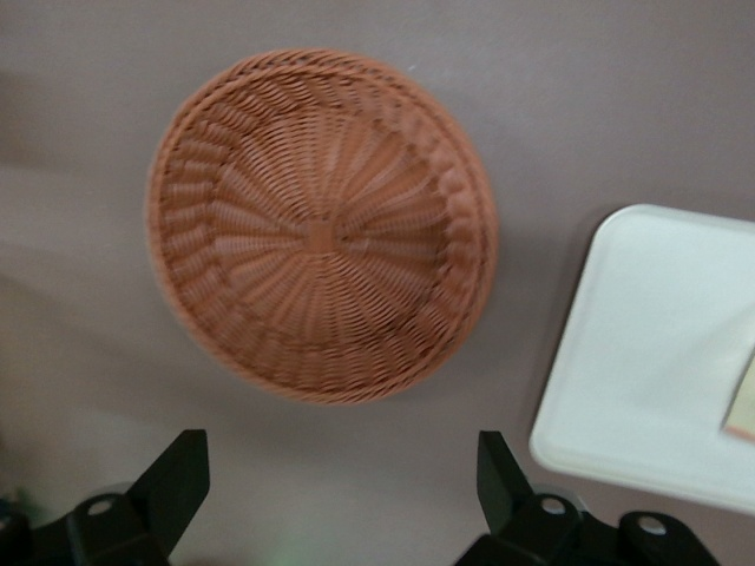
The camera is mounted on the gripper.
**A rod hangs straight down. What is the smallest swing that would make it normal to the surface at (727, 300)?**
about 0°

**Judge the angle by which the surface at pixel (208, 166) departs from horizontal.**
about 58°

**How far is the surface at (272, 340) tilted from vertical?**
about 42°

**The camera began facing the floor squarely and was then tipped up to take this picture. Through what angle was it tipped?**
about 19°

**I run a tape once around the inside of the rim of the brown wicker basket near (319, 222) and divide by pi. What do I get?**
about 27.2 cm

